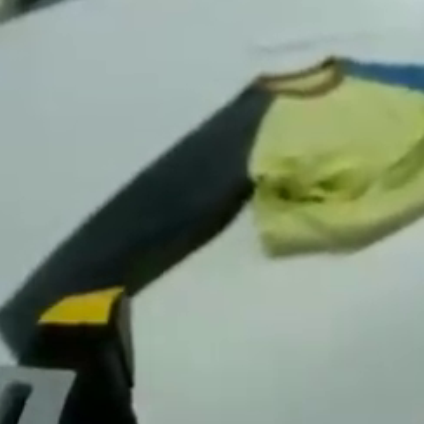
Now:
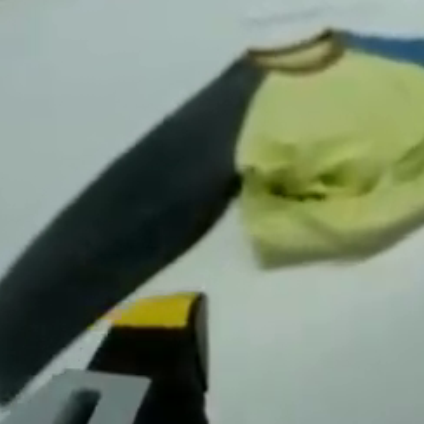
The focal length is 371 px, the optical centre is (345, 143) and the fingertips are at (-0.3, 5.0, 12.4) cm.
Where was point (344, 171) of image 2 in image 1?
[340, 178]
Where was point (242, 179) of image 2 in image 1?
[254, 185]
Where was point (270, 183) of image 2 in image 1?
[277, 188]
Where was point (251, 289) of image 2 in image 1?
[259, 275]
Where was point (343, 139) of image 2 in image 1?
[340, 152]
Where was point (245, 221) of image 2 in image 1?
[256, 219]
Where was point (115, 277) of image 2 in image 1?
[135, 267]
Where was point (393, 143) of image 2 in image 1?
[383, 156]
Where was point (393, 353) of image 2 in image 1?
[379, 328]
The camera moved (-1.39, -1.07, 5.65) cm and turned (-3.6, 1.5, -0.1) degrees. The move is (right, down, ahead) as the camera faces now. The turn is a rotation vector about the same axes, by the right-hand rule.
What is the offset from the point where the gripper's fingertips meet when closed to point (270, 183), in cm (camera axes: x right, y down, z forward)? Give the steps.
Match in image 1: (277, 188)
Lens distortion: small
Without the rotation = (277, 188) rotated by (3.6, -1.5, 0.1) degrees = (267, 165)
Parallax in y = 165 - 183 = -18 px
Pixels from centre = 165 - 143 = 22 px
Depth = (focal length * move down - pixels from centre * move ahead) / parallax = (371 * (-1.07) - 22 * 5.65) / (-18) = (-396.97 - 124.3) / (-18) = -521.27 / (-18) = 29.0 cm
Right of the camera ~ -6.0 cm
Down from the camera ~ 3.2 cm
From the fingertips = (right, down, depth) - fingertips = (-6.0, 3.2, 29.0) - (-0.3, 5.0, 12.4) = (-5.7, -1.8, 16.6) cm
If I closed now, would that point be between the fingertips? no
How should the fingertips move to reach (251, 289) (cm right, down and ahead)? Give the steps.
Match in image 1: (259, 275)
Lens distortion: large, but it has little effect on this depth
Without the rotation = (259, 275) rotated by (3.6, -1.5, 0.1) degrees = (250, 250)
Parallax in y = 250 - 289 = -39 px
Pixels from centre = 250 - 143 = 107 px
Depth = (focal length * move down - pixels from centre * move ahead) / parallax = (371 * (-1.07) - 107 * 5.65) / (-39) = (-396.97 - 604.55) / (-39) = -1001.52 / (-39) = 25.7 cm
Right of the camera ~ -7.0 cm
Down from the camera ~ 10.9 cm
From the fingertips = (right, down, depth) - fingertips = (-7.0, 10.9, 25.7) - (-0.3, 5.0, 12.4) = (-6.7, 5.9, 13.3) cm
If I closed now, would that point be between the fingertips? no
